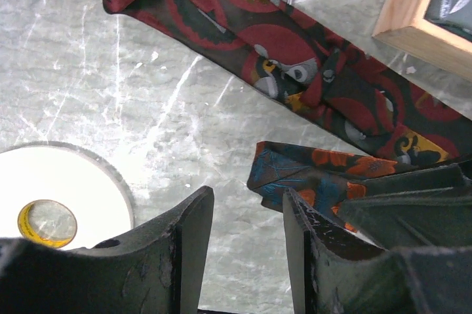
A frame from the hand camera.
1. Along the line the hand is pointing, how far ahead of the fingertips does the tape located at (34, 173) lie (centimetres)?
4cm.
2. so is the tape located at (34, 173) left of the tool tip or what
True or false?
true
